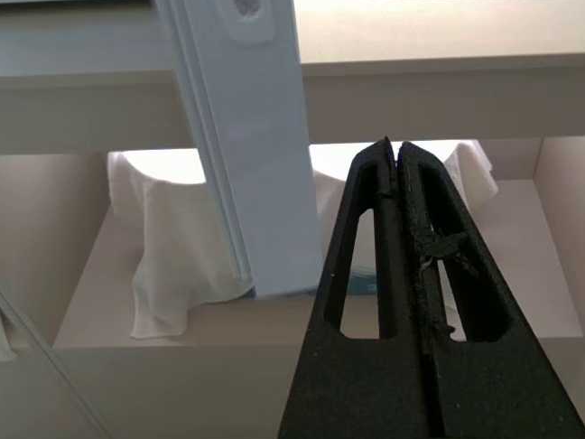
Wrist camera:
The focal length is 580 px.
Query: Is pixel [568, 252] nearer the camera than pixel [350, 58] is? (yes/no)
Result: no
Query: Is pixel [408, 27] nearer the camera than pixel [218, 434] is? (yes/no)
Result: yes
Query: Is pixel [38, 181] nearer the camera than pixel [155, 60] is? (yes/no)
Result: no
Query: How far is pixel [46, 372] from where the picture was taken, in centimetres? Number only.
Result: 100
Query: Checking: how far is pixel [155, 60] from pixel [350, 58], in centimetres? Number only.
Result: 18
